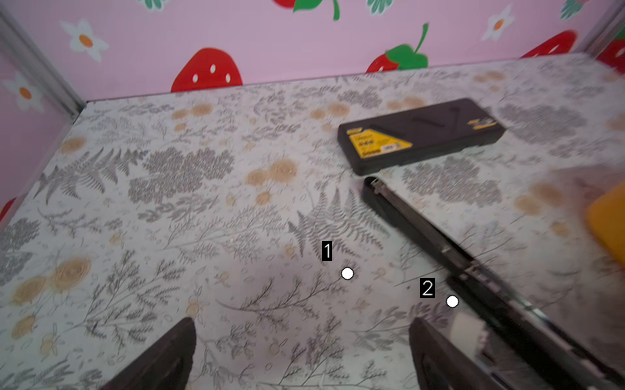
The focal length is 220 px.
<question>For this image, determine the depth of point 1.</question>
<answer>9.7 in</answer>
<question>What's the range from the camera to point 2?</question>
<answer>9.0 in</answer>
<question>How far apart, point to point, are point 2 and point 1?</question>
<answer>4.4 in</answer>
